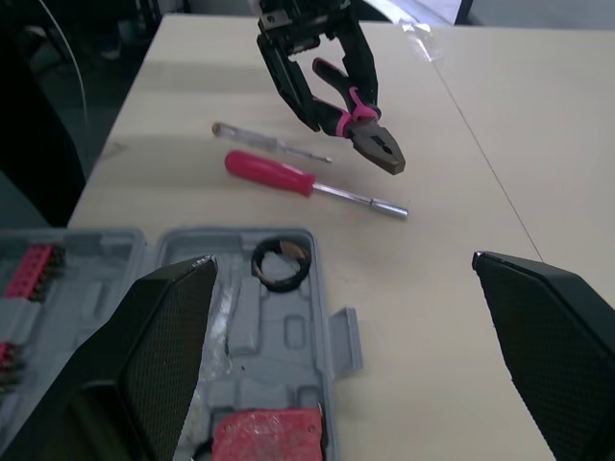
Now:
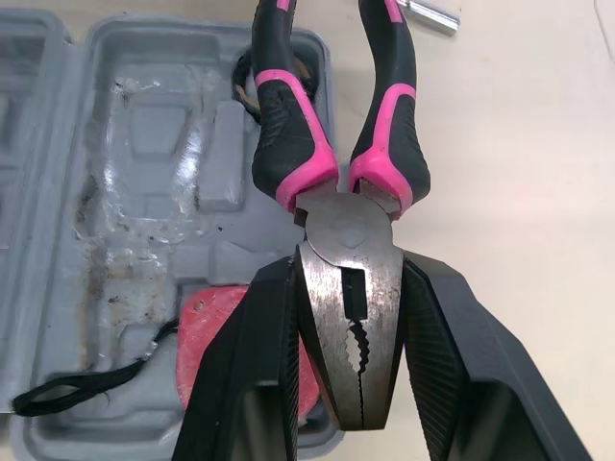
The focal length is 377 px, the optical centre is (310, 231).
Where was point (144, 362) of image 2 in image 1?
out of view
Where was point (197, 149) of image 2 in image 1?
[227, 311]
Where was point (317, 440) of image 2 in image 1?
out of view
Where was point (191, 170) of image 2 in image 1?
[222, 326]
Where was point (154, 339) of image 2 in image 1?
[192, 457]
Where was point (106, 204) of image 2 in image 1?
hidden
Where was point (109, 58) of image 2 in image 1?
[170, 252]
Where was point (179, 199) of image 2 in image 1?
[213, 348]
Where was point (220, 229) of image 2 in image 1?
[243, 368]
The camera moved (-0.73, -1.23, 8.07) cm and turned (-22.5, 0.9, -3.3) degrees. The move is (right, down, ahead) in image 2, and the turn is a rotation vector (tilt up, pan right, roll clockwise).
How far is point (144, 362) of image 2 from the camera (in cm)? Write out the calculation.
Match in image 1: out of view, so can't triangulate
Depth ≈ 15.7 cm
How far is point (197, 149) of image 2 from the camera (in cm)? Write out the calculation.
Match in image 1: (227, 311)
Lens distortion: small
With the camera's turn undone = (227, 311) rotated by (22.5, -0.9, 3.3) degrees = (221, 156)
Disparity in x = 221 − 197 = 24 px
Pixels from centre = 221 − 310 = -89 px
Depth = (focal length × move right − pixels from centre × move ahead) / disparity = (377 × (-0.73) − (-89) × 8.07) / 24 = (-275.21 − (-718.23)) / 24 = 443.02 / 24 = 18.5 cm
